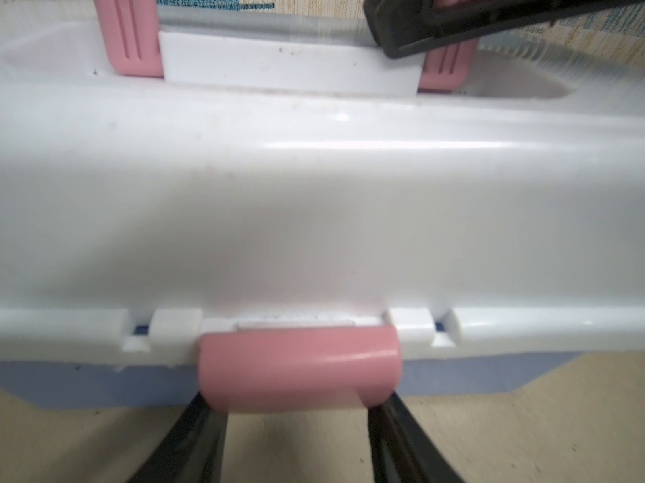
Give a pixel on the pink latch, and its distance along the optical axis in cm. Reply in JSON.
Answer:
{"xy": [299, 372], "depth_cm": 6.4}

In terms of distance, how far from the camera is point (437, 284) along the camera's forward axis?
2.79 inches

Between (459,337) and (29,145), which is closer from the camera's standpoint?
(29,145)

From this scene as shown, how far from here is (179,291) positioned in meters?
0.06

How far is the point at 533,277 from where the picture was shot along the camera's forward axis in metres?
0.07

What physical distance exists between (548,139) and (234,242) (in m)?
0.07

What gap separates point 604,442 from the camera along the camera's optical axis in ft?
0.47

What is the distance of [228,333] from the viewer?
6.4cm

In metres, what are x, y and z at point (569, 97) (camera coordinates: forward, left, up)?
(0.075, -0.062, 0.034)

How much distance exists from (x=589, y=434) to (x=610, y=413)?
0.02m

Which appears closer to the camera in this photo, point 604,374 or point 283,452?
point 283,452

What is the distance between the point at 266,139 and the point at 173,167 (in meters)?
0.02

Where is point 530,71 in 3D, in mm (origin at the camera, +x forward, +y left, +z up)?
(91, -64, 50)

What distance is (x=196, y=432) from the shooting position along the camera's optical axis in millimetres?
66

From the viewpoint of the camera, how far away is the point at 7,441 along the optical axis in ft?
0.34

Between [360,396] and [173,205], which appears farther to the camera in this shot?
[360,396]

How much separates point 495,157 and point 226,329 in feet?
0.22

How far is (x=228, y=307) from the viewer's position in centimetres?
6.6
